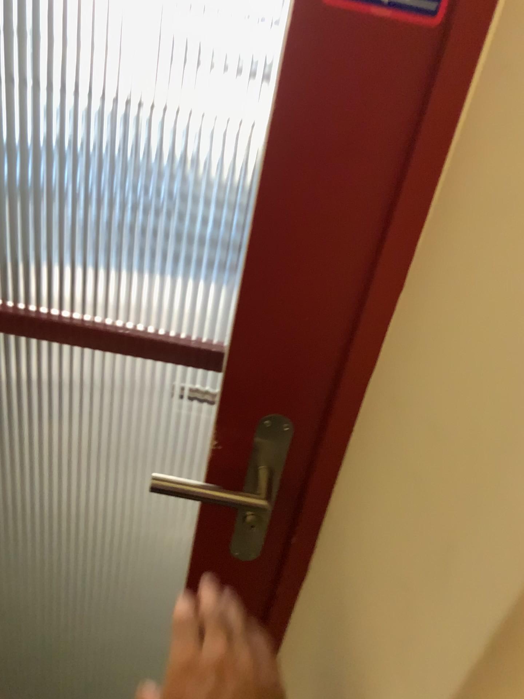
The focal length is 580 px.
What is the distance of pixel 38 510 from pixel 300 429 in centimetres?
144

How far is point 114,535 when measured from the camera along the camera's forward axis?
1758 mm

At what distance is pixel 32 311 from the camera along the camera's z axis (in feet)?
2.16

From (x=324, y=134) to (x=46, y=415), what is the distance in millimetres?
1932

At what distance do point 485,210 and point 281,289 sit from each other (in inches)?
9.0

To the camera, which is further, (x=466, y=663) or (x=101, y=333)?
(x=101, y=333)

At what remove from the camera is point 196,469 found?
2.09 metres

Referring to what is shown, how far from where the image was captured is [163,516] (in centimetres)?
185

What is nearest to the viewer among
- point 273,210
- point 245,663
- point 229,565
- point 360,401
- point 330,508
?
point 273,210

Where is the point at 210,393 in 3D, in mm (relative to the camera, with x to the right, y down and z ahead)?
(-188, 162, 2055)

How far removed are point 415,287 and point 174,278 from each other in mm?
1070

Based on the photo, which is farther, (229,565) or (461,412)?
(229,565)

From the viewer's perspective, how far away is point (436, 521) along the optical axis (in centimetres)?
34

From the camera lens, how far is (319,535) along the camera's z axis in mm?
664

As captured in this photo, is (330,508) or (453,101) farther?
(330,508)

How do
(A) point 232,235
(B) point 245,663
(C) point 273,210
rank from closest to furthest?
(C) point 273,210
(B) point 245,663
(A) point 232,235

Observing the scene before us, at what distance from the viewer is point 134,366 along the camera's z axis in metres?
2.55

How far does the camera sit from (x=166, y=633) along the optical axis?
153 cm

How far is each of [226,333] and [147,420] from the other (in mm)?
1066

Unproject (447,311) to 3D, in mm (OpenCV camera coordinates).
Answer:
(124, -24, 390)

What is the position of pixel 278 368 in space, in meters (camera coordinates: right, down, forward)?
(0.02, 0.02, 0.59)

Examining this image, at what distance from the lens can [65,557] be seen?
1669 mm

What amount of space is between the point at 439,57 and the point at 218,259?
2.99ft
